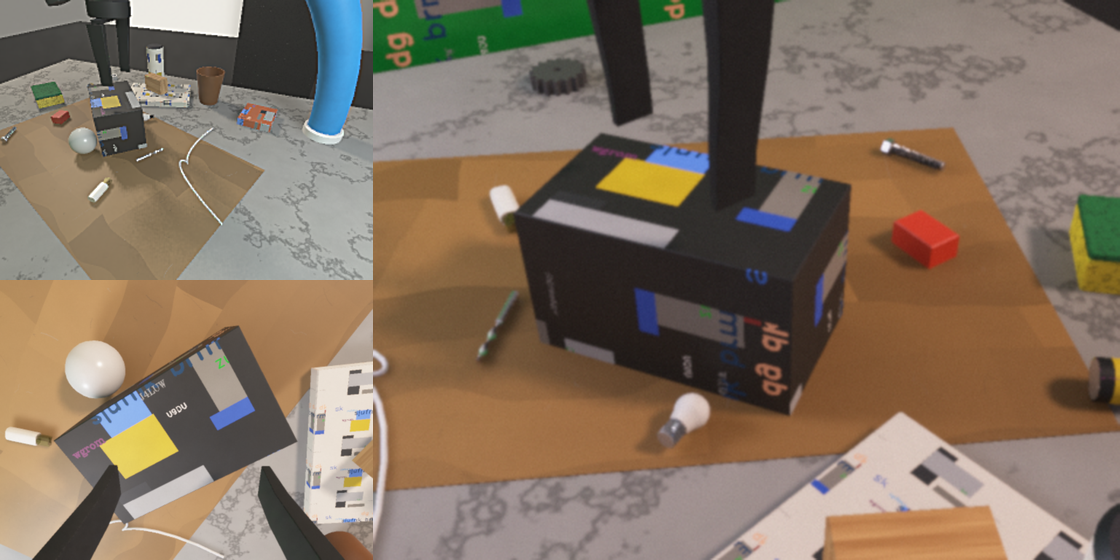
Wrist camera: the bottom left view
For the ball at column 95, row 369 and the plug at column 28, row 437, which is farther from the camera? Tell me briefly.
=> That's the plug.
Camera distance of the box at column 181, row 426 (centimeters)? Tell me briefly.
=> Roughly 18.7 centimetres from the viewpoint.
Camera-to-book at column 339, row 444 range (centimeters)? Tell me briefly.
=> Maybe 27.4 centimetres.
